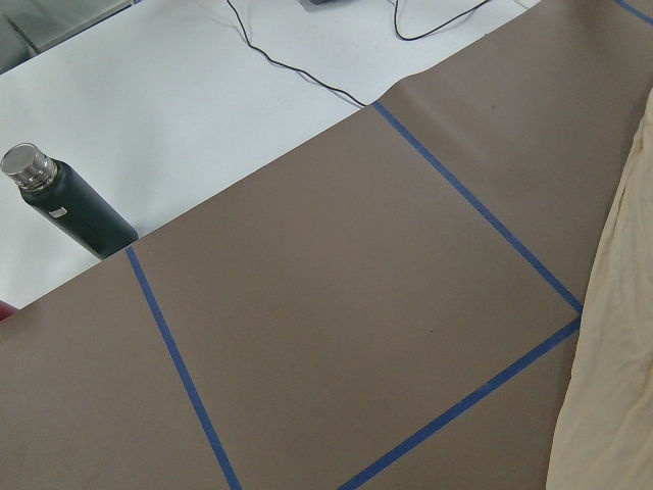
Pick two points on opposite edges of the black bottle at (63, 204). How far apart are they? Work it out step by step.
True size: about 6.8 cm
Edge pixels: (48, 220), (85, 182)
Size in pixels = sqrt((85 - 48)^2 + (220 - 182)^2) = 53 px
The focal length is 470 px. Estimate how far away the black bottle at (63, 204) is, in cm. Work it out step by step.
Distance = focal length * true size / size in pixels = 470 * 6.8 / 53 = 60.3 cm
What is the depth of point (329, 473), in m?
0.471
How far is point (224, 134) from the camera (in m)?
0.849
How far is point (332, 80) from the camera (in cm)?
87.1
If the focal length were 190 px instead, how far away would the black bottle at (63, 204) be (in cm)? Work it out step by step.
Distance = focal length * true size / size in pixels = 190 * 6.8 / 53 = 24.4 cm
